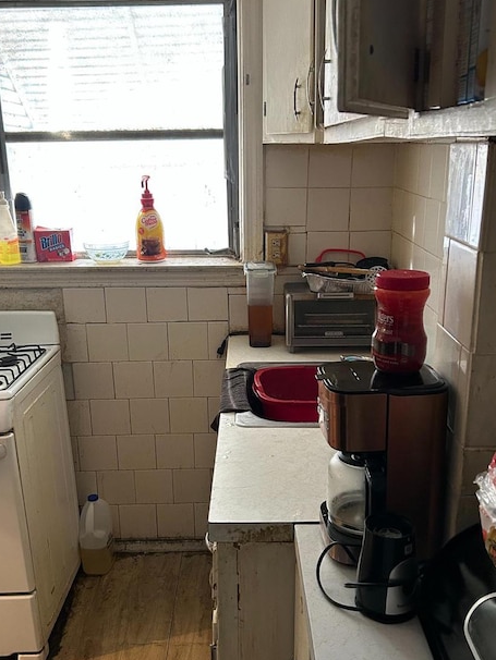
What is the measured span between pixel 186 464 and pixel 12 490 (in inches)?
32.4

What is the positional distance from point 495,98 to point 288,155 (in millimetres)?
1824

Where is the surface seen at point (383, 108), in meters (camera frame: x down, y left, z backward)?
(-0.31, -0.19, -0.97)

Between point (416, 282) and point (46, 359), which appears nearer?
point (416, 282)

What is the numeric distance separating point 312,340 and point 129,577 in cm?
122

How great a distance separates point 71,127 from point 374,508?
2.00 m

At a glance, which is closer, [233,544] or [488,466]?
[488,466]

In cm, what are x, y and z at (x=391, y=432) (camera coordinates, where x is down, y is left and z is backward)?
(18, -26, -120)

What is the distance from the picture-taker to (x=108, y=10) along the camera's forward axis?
2.49m

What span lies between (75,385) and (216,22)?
146 cm

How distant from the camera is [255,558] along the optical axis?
1.37 metres

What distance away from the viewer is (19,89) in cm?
258

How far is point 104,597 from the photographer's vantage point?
2553 mm

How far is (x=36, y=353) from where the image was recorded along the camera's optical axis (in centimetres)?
245

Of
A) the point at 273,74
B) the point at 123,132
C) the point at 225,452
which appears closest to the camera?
the point at 225,452

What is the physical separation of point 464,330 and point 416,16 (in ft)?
1.61

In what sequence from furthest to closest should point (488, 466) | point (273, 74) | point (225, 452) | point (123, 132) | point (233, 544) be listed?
1. point (123, 132)
2. point (273, 74)
3. point (225, 452)
4. point (233, 544)
5. point (488, 466)

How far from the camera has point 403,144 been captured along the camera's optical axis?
237 centimetres

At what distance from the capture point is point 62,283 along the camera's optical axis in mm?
2582

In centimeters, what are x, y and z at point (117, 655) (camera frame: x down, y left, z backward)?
(111, 44, -227)

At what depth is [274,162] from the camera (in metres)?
2.50

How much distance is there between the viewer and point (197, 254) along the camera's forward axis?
2.70 m

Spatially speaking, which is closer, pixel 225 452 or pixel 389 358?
pixel 389 358
